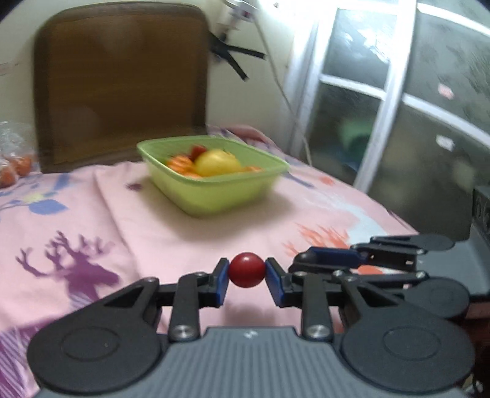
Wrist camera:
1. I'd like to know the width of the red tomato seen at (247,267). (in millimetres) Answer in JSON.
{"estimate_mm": 23}
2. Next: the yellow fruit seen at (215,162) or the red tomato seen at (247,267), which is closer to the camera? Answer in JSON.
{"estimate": "red tomato"}
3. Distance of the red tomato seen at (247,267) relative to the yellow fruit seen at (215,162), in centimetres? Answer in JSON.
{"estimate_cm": 15.9}
